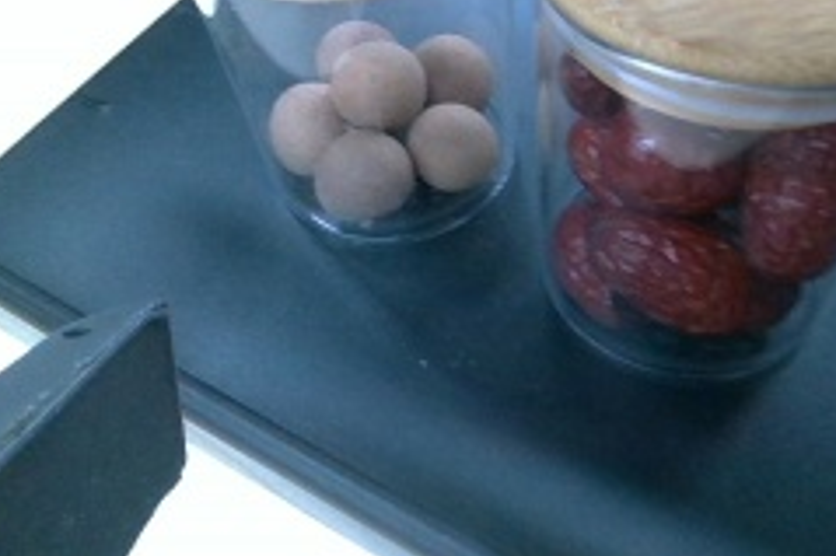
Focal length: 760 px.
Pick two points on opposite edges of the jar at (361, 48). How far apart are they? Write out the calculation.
Physical span ~ 5.8 cm
Edges: (218, 52), (505, 45)
Span in the image = sqrt((505 - 218)**2 + (52 - 45)**2) = 287 px
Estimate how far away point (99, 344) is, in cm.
7.8
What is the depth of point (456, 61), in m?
0.152
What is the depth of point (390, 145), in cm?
16.4
